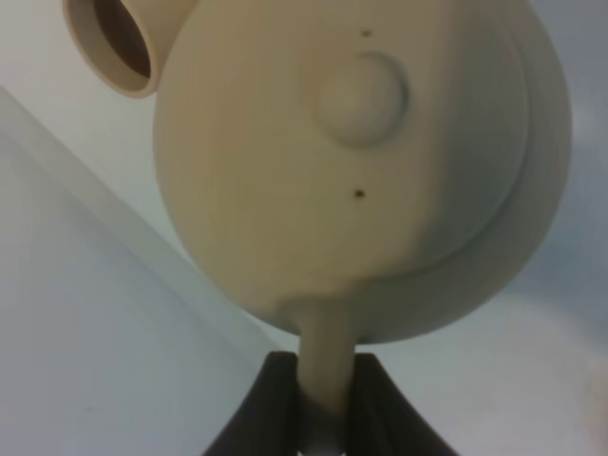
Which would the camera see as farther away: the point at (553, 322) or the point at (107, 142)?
point at (107, 142)
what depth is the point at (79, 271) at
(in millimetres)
422
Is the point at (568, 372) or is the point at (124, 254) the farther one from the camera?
point at (124, 254)
